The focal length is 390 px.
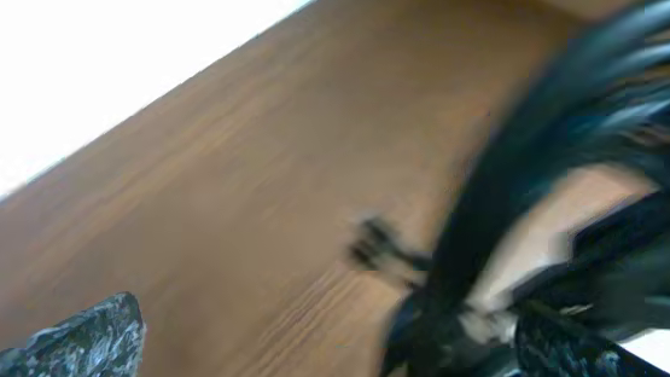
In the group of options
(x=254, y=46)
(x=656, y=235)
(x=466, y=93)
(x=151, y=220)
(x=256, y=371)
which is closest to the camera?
(x=656, y=235)

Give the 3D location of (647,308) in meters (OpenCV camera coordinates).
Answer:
(0.088, 0.034, 0.109)

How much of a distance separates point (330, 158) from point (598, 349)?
0.475 metres

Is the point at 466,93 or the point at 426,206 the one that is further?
the point at 466,93

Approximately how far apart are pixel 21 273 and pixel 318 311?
0.347 m

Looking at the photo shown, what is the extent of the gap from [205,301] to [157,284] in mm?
62

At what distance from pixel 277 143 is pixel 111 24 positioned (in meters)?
0.256

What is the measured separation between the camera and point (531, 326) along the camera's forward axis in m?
0.090

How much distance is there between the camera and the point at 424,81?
2.024ft

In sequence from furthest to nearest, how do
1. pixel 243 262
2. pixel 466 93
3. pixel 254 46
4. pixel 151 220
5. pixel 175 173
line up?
pixel 254 46
pixel 466 93
pixel 175 173
pixel 151 220
pixel 243 262

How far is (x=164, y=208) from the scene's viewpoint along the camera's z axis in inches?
19.60

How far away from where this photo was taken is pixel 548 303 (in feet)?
0.405

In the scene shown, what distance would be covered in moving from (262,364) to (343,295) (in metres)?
0.108

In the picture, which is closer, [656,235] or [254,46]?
[656,235]

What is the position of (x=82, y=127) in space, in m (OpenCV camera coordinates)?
(-0.351, -0.085, 0.540)

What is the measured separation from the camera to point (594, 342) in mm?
72

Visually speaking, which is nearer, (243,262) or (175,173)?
(243,262)

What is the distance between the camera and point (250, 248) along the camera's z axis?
466 mm

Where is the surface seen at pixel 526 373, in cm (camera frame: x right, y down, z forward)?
(4.5, 4.3, 9.2)

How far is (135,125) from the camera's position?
573 mm

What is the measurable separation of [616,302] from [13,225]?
0.610 meters

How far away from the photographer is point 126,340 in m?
0.088

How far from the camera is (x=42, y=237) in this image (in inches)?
18.80
